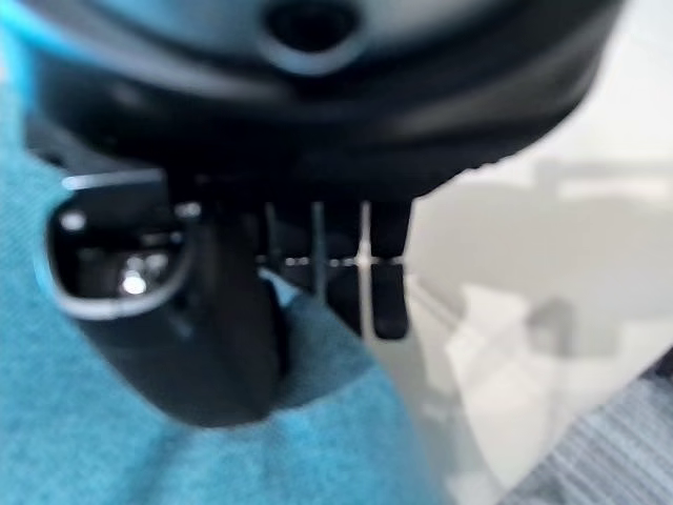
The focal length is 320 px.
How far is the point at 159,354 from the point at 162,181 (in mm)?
34

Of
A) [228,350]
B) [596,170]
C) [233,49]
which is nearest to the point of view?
[233,49]

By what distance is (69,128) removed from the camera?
4.9cm

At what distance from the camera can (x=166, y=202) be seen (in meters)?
0.055

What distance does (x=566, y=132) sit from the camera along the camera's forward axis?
0.612 ft

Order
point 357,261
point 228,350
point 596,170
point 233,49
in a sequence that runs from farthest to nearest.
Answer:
point 596,170
point 357,261
point 228,350
point 233,49

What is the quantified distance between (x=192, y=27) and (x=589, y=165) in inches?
8.37

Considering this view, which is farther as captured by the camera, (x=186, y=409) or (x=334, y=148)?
(x=186, y=409)

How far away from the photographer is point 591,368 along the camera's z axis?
0.179 metres

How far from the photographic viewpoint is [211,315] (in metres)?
0.062

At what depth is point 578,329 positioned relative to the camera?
0.177 m

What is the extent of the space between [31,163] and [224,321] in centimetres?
10.9

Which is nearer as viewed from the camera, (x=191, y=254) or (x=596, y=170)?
(x=191, y=254)

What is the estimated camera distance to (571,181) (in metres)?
0.182

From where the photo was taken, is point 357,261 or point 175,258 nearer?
point 175,258

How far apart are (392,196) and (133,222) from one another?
0.054m

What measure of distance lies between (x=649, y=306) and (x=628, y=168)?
0.244 ft

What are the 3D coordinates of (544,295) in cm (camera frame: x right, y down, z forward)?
(12.0, 1.8, 18.3)

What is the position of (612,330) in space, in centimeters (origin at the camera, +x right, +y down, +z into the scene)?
(15.2, 3.7, 17.4)

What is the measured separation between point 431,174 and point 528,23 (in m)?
0.028

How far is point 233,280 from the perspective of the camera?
2.64 inches

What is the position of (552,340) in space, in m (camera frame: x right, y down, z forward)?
(0.124, 0.044, 0.181)

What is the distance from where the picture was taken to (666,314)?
0.549 feet
